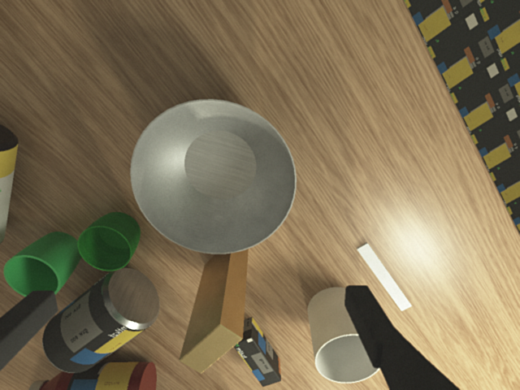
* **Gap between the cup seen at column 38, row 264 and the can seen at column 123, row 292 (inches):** 0.8
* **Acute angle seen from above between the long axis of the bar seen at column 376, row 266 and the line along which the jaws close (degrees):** 54
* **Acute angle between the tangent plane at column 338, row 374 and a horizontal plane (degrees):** 89
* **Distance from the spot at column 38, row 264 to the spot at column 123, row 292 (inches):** 4.3
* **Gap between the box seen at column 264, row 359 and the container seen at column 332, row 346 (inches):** 2.5
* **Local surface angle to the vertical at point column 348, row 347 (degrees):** 2
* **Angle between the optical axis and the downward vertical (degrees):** 24
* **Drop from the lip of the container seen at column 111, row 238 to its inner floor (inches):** 1.4
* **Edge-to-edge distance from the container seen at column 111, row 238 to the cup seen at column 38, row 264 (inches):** 0.8
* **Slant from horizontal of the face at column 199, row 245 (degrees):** 74
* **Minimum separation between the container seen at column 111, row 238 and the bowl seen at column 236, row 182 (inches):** 1.7
